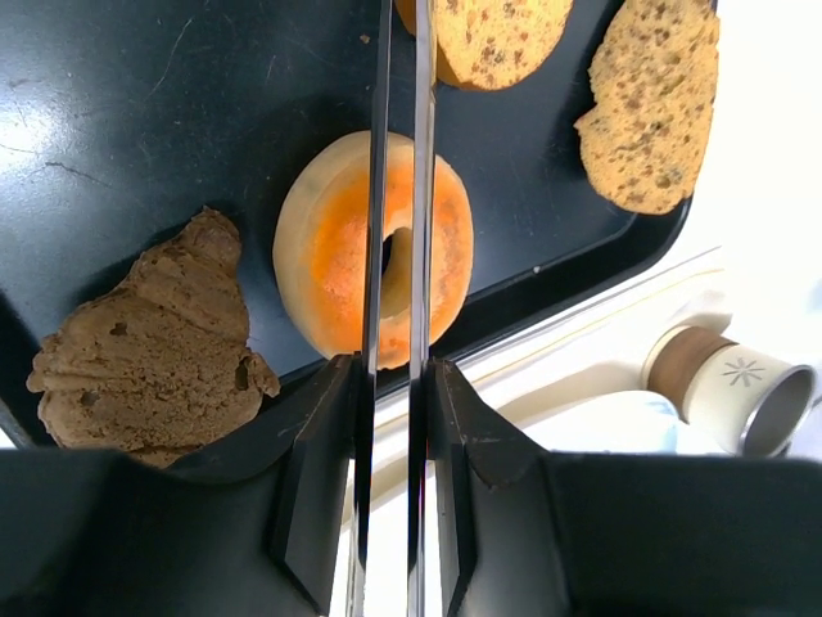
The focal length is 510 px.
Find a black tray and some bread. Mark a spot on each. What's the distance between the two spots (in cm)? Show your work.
Black tray: at (149, 109), depth ~ 17.0 cm
Bread: at (655, 67), depth ~ 23.6 cm
Offset in the image plane ~ 21.0 cm
Depth offset = 23.6 - 17.0 = 6.6 cm
Total distance = sqrt(offset in the image plane**2 + depth offset**2) = sqrt(21.0**2 + 6.6**2) = 22.0 cm
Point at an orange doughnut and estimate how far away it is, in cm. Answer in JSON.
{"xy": [321, 232], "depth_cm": 17.7}
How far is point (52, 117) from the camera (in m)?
0.158
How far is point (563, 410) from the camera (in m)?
0.301
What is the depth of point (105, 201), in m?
0.174
